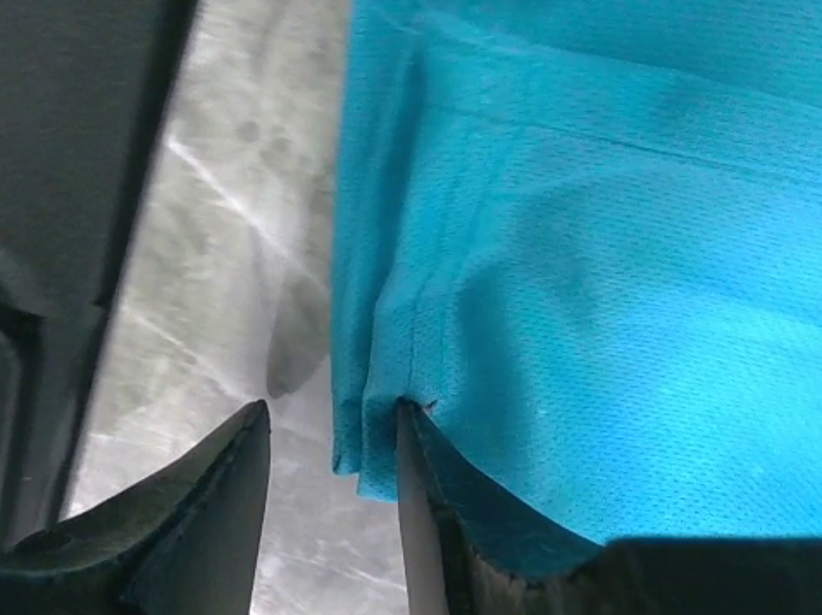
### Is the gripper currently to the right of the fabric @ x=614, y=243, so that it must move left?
No

